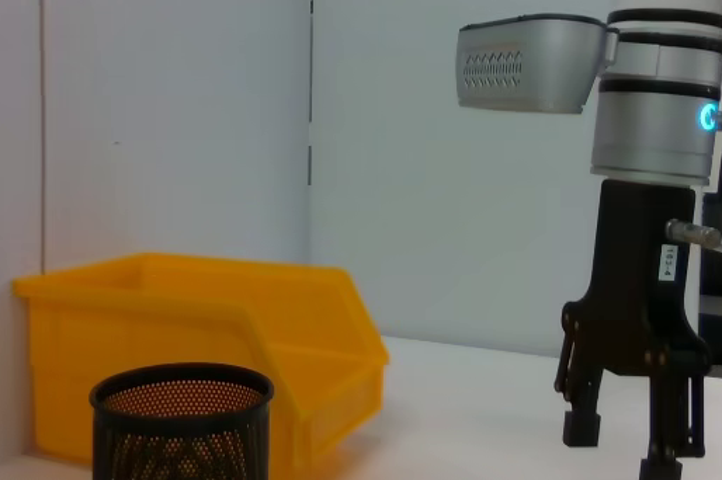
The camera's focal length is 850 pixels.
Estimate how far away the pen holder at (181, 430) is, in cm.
36.4
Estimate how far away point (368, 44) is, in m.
0.914
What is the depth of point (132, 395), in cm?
41.7
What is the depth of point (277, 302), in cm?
62.8
